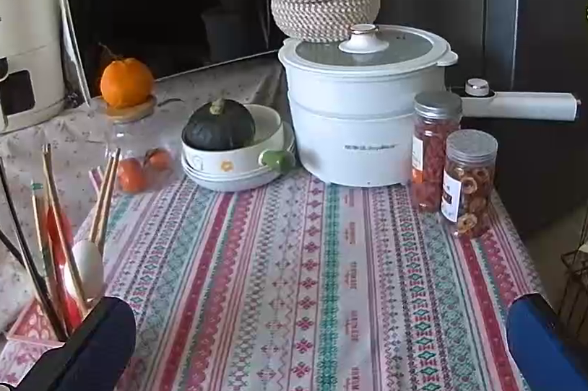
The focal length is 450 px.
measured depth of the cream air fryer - 58.1 centimeters
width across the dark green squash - 10.0 centimeters
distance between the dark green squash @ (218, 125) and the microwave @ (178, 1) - 25.4 centimeters
